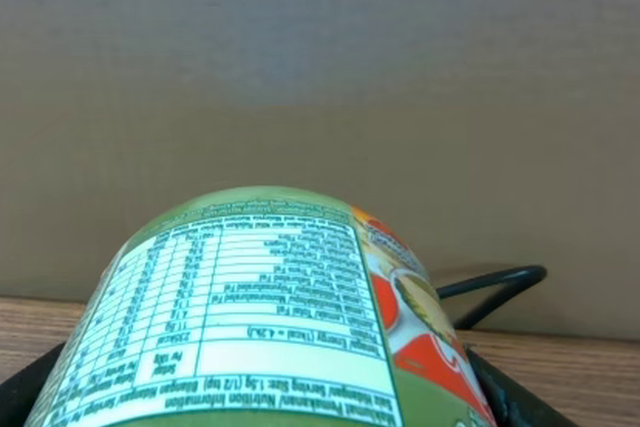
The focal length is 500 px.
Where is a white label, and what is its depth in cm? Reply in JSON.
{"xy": [232, 327], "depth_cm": 6.1}
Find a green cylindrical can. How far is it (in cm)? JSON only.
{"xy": [263, 348], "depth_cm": 5.8}
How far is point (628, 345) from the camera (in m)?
0.254
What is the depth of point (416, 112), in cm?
19.8
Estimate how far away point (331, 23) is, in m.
0.181
